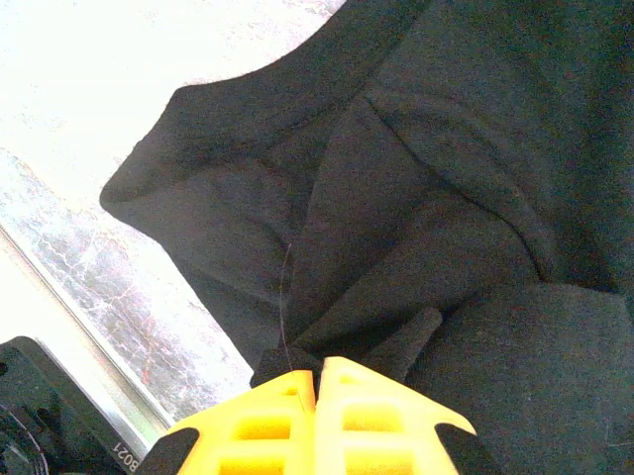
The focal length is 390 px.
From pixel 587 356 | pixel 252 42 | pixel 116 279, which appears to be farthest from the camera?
pixel 116 279

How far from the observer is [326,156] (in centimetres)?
15.5

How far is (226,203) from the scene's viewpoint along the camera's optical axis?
157mm

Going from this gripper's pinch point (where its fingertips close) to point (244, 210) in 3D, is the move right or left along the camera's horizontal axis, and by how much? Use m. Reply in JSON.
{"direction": "left", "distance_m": 0.029}

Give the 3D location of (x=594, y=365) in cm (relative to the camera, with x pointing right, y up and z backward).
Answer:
(10.0, -4.5, -13.6)

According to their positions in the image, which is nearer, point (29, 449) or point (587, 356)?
point (587, 356)

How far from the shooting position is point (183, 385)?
192 mm

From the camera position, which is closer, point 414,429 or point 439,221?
point 414,429

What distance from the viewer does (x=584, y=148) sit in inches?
5.78

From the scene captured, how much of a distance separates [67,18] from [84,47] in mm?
14

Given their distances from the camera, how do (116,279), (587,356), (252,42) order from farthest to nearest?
(116,279) → (252,42) → (587,356)

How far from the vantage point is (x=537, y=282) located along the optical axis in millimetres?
156

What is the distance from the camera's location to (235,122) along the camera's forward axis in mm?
169

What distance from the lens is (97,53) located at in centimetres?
17.0

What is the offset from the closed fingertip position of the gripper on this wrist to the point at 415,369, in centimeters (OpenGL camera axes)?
(3.6, -1.3, -4.7)

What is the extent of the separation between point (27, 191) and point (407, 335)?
18.5 centimetres

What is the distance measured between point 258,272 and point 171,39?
107mm

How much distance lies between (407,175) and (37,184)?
0.170 metres

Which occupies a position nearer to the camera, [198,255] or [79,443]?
[198,255]

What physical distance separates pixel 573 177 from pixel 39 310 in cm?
24.9

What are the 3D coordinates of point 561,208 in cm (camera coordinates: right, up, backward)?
(9.9, 1.2, -15.3)

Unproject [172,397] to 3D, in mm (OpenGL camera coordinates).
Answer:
(-70, -80, -194)

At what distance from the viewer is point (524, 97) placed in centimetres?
15.0

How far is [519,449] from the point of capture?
0.126m

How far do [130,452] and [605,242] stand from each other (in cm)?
24.0

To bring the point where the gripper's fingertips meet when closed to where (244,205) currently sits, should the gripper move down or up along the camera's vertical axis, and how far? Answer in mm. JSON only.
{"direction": "up", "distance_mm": 48}

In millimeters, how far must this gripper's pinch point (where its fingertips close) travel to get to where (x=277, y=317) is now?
78
